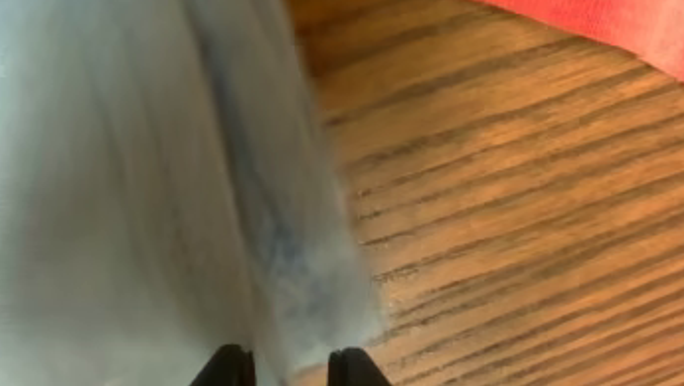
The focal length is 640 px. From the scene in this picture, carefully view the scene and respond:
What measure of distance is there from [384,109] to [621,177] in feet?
0.154

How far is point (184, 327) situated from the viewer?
0.386 ft

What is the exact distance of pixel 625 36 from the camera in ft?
0.305

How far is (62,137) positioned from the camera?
0.328 feet

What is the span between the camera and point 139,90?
0.099 metres

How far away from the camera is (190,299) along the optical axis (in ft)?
0.380

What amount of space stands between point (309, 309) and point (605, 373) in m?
0.065

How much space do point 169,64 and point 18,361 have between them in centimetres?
6.2

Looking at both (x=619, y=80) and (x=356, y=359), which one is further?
(x=619, y=80)

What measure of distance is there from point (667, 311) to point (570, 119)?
4.9cm

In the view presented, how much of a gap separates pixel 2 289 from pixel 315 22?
7.1 cm

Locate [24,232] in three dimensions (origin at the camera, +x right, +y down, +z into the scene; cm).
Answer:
(-5.4, 0.7, 10.5)

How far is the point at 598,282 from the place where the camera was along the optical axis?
13.0 cm

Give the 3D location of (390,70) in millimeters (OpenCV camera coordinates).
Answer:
(8, -20, 105)

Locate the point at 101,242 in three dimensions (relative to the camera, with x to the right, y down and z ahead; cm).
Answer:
(-4.2, 0.9, 10.8)

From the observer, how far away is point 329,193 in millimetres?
112

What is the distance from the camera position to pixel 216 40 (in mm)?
98

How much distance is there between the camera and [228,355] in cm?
8.8

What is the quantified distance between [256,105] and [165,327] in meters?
0.045

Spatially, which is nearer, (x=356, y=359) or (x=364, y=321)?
(x=356, y=359)

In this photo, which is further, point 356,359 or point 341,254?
point 341,254
